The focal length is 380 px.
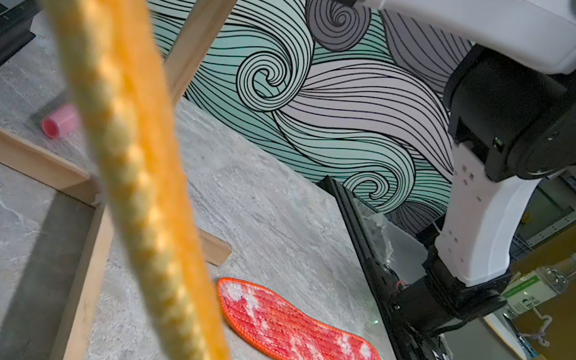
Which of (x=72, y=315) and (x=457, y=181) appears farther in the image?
(x=457, y=181)

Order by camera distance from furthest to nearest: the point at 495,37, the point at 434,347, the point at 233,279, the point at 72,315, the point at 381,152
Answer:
the point at 381,152 > the point at 434,347 > the point at 233,279 > the point at 495,37 > the point at 72,315

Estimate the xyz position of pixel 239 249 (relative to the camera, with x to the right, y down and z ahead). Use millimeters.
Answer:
(-60, 76, 437)

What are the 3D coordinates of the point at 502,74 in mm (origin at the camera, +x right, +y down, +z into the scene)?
(156, -74, 337)

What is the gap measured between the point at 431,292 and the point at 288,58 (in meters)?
0.409

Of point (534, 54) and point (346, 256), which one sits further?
point (346, 256)

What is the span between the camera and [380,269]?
659 millimetres

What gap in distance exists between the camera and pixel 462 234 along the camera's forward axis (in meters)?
0.468

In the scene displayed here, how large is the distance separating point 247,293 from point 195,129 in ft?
0.876

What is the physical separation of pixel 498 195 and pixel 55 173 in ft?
1.320

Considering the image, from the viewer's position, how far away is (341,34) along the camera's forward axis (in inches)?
26.93

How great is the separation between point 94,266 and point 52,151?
0.119m

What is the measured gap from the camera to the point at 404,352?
53.7 centimetres

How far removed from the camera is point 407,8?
0.744 feet

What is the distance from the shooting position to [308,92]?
28.65 inches

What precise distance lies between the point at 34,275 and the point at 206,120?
400 millimetres

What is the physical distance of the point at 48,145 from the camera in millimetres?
321

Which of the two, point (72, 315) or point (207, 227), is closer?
point (72, 315)

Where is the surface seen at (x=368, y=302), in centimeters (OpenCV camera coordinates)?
(10.8, 16.6, 57.4)

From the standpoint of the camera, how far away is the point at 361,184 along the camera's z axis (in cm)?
86.6

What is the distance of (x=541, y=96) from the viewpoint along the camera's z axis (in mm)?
319

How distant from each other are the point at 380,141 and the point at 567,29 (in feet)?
1.763

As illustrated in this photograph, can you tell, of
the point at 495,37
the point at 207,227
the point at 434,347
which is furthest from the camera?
the point at 434,347
